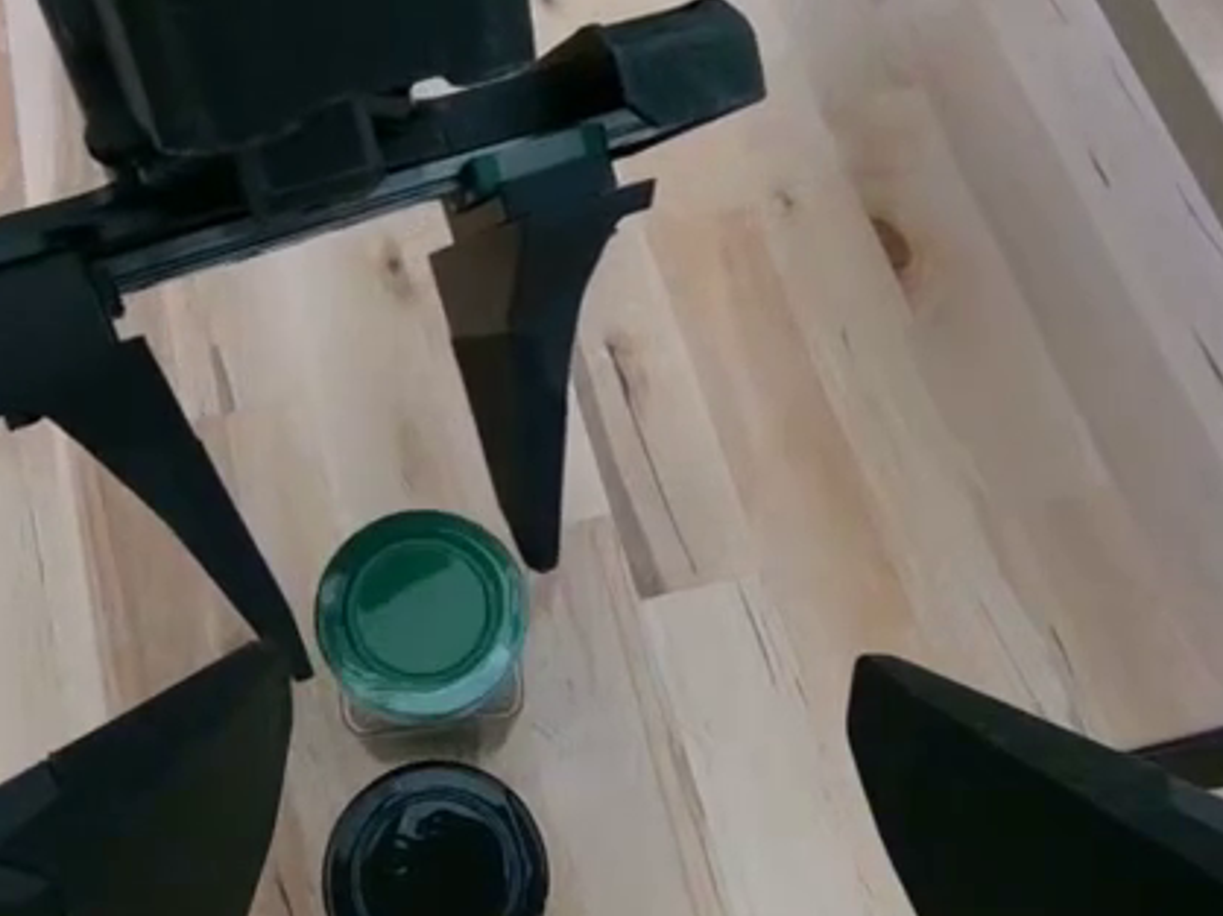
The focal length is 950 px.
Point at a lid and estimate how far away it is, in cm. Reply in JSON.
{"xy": [434, 876], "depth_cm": 18.4}
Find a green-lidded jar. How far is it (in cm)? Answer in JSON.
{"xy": [419, 604], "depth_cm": 19.9}
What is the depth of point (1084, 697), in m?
0.306
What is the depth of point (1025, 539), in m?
0.323
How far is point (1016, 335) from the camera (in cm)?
34.9
